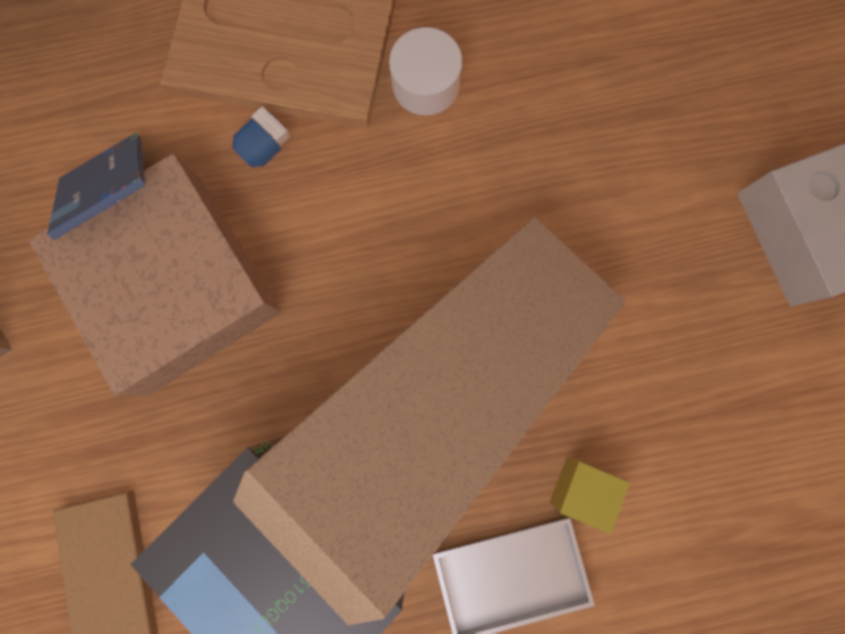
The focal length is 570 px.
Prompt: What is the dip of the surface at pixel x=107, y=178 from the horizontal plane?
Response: 41°.

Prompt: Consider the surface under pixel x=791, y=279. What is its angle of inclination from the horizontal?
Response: 90°.

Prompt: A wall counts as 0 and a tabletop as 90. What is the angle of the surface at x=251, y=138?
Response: 90°.

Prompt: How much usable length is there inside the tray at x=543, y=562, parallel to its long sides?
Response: 3.0 inches.

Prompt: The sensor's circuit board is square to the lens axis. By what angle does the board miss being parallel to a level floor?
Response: 7°.

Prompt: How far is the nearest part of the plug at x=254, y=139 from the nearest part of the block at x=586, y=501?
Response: 10.1 inches.

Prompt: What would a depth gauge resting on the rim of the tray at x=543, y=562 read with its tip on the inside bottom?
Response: 0.3 inches.

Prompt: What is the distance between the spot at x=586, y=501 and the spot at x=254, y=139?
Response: 11.3 inches.

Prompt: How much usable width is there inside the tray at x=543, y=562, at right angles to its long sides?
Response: 1.7 inches.

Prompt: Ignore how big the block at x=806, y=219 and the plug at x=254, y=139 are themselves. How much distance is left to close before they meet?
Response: 11.2 inches.

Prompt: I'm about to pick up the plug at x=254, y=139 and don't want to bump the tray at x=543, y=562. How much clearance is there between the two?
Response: 10.1 inches.

